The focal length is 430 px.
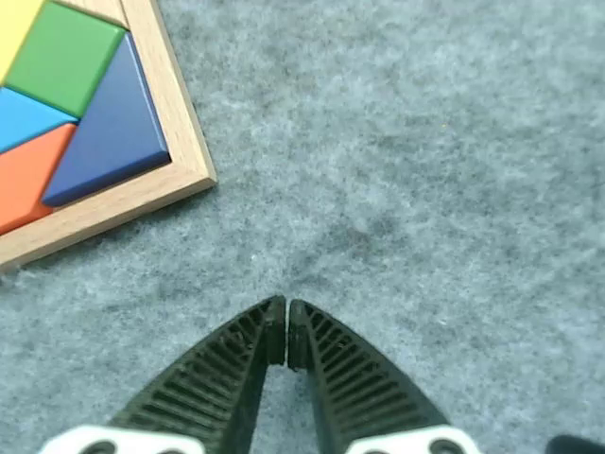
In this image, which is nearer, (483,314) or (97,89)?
(483,314)

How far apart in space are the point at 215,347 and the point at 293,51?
99 millimetres

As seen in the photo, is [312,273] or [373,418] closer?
[373,418]

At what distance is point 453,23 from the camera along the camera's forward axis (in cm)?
13.7

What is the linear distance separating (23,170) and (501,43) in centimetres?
16.2

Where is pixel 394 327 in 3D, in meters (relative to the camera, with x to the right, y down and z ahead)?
(0.025, 0.030, 0.127)

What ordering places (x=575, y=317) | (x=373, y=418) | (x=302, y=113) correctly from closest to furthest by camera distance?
(x=373, y=418) < (x=575, y=317) < (x=302, y=113)

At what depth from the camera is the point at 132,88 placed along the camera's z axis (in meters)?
0.144

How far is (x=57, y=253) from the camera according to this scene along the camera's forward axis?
0.148 metres

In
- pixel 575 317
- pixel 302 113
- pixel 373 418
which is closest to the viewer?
pixel 373 418

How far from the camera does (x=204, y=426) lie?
3.13 inches

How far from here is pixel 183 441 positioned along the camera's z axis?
2.84 inches

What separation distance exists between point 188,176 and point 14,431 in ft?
0.339

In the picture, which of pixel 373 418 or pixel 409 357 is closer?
pixel 373 418

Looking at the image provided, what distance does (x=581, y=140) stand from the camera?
0.126 m

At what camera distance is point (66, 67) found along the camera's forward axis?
0.148m

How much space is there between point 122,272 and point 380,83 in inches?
4.14

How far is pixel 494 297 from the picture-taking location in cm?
12.4

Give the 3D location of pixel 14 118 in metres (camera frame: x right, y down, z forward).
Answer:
(-0.103, -0.038, 0.148)

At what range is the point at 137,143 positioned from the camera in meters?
0.141

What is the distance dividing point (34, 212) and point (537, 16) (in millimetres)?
174

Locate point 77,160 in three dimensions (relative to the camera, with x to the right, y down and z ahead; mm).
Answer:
(-78, -22, 143)

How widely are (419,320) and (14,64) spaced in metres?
0.164
